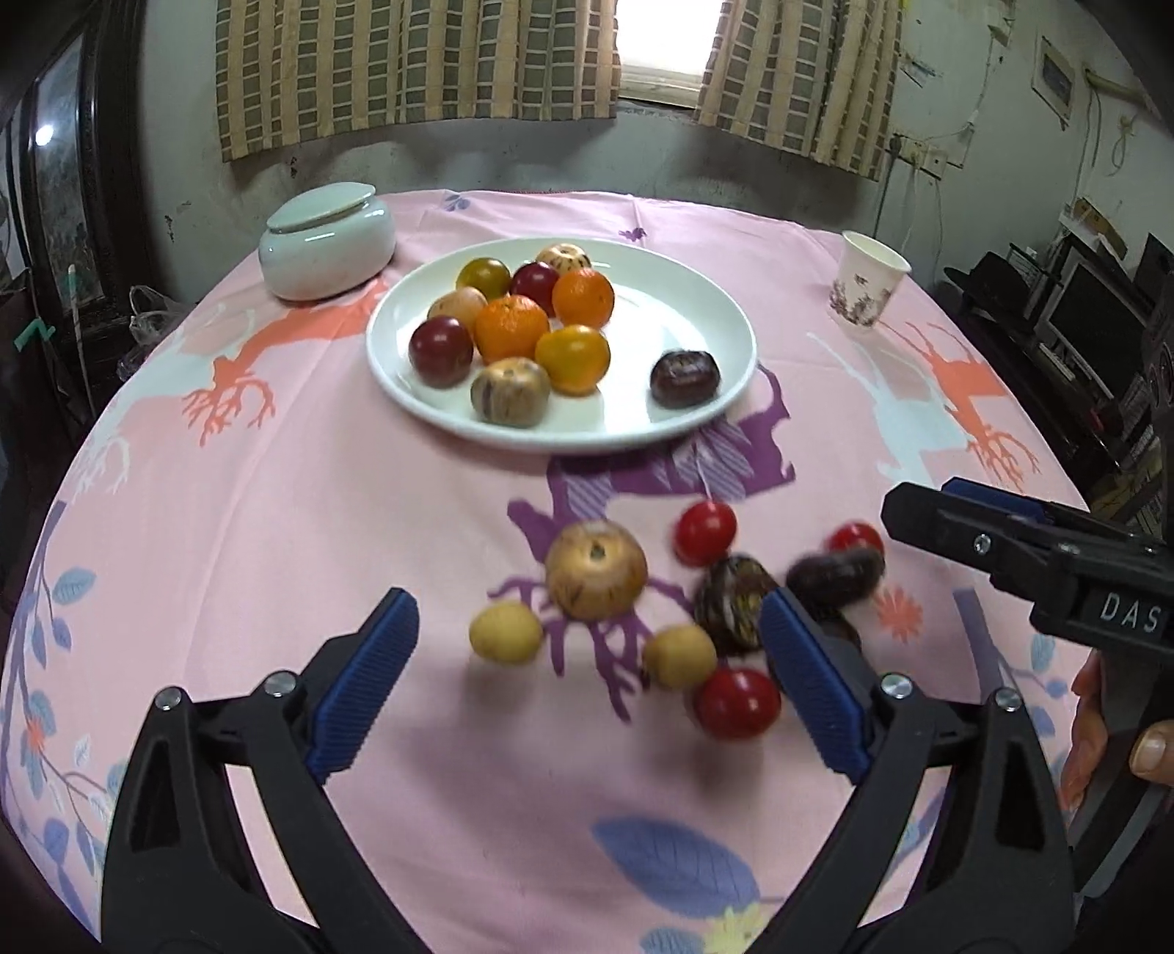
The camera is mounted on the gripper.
will need to grip the red cherry tomato seen at (706, 528), how wide is it Approx. 27 millimeters.
Depth of the paper cup seen at (874, 269) from the viewer? Approx. 312 millimeters.
I need to know which is nearer the camera, the red cherry tomato seen at (706, 528) or the yellow fruit seen at (507, 630). The yellow fruit.
The white plate seen at (666, 306) is how far from the camera? Approx. 338 millimeters.
